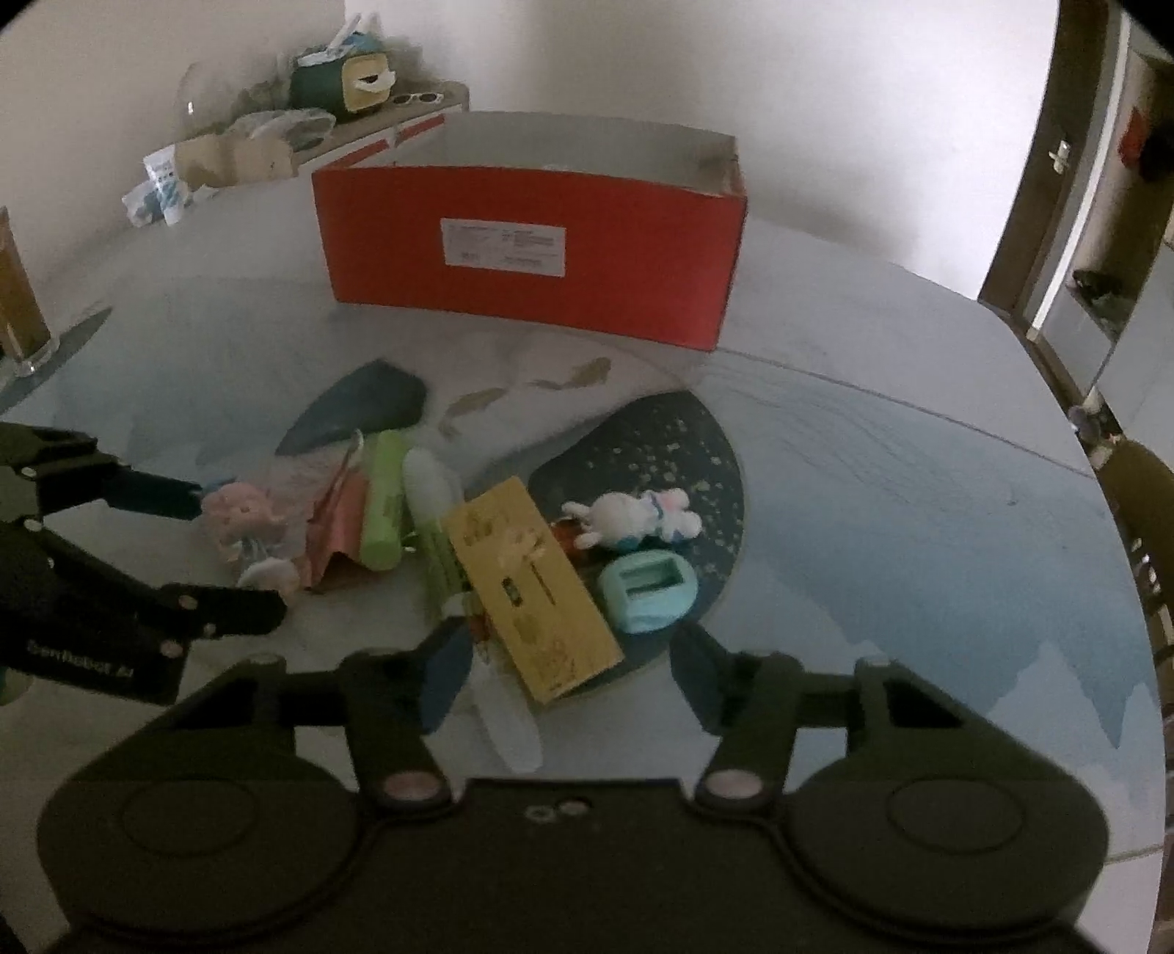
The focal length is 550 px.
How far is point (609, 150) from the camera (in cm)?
40.8
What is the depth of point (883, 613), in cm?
20.9
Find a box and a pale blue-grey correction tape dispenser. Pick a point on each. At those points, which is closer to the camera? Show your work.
Box: at (593, 223), depth: about 27.3 cm
Pale blue-grey correction tape dispenser: at (646, 588), depth: about 19.9 cm
Depths: 19.9 < 27.3
Closer to the camera: pale blue-grey correction tape dispenser
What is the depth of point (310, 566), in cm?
20.2
